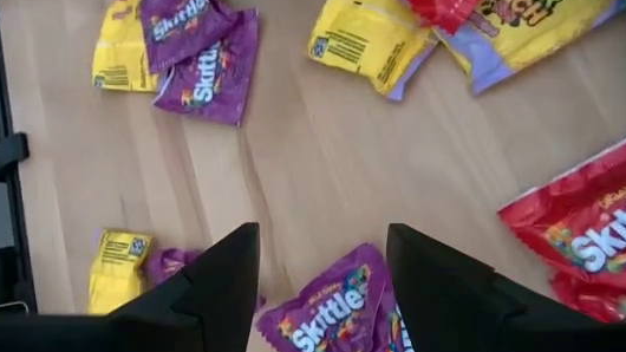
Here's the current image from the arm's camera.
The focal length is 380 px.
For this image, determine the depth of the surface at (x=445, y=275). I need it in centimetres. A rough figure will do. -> Maybe 8 cm.
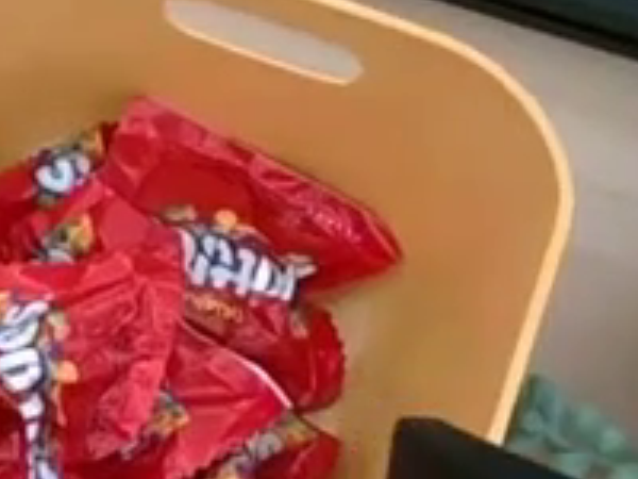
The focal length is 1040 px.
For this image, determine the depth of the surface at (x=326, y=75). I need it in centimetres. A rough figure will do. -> Maybe 25 cm.
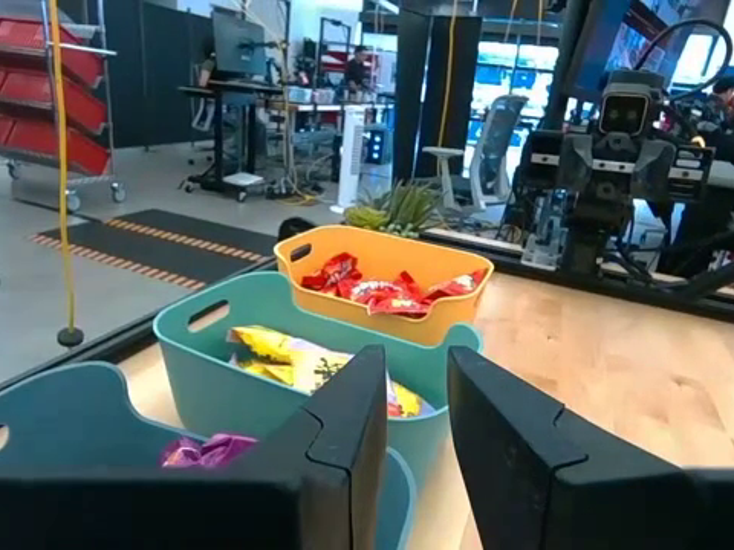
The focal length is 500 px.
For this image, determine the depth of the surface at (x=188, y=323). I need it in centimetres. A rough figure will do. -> Maybe 37 cm.
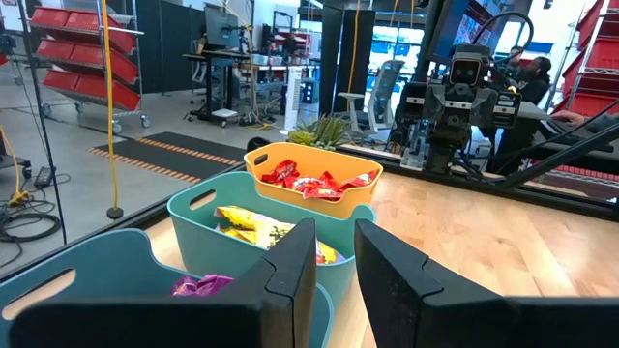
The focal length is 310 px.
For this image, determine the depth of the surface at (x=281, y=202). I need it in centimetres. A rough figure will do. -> Maybe 41 cm.
